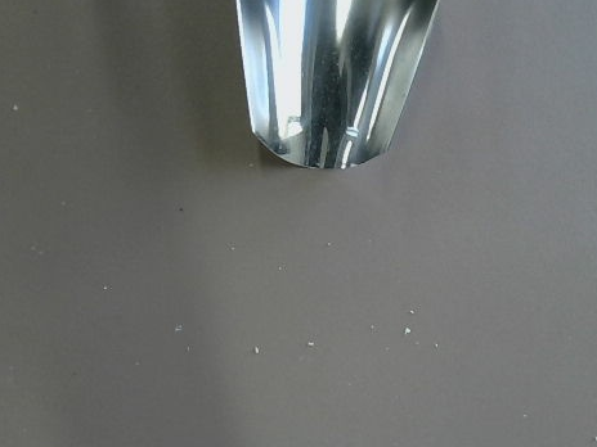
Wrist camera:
Find the distance between the spot at pixel <23, 21> and the camera. Give it in meters.
=> 0.313
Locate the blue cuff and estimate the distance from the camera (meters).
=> Blue cuff not visible.
What's the depth to the polished metal scoop at <341, 48>? Give it in meters.
=> 0.290
Give me the depth of the spot at pixel <256, 16>. Give it in meters.
=> 0.283
